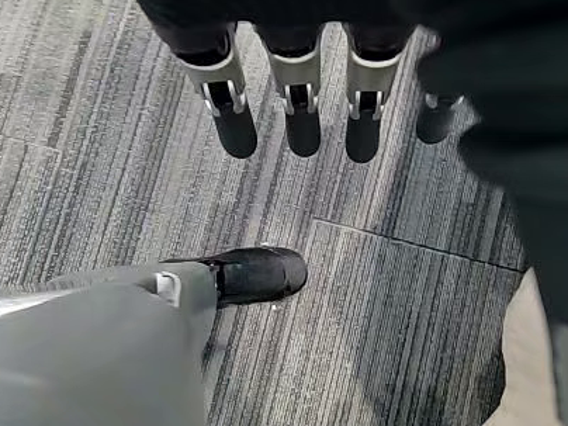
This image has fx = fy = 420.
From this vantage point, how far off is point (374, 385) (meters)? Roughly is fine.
Point (374, 385) appears at a camera distance of 0.54 meters.
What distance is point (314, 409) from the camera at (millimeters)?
Point (314, 409) is at a depth of 540 millimeters.
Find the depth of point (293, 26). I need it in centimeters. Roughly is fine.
From the lens, point (293, 26) is about 9 centimeters away.
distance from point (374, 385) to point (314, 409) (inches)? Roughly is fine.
From point (374, 385) to point (314, 409) it is 3 inches.
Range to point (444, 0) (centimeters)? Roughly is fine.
The z-distance from the camera to point (444, 0) is 6 centimeters.
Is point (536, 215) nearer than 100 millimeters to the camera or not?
yes
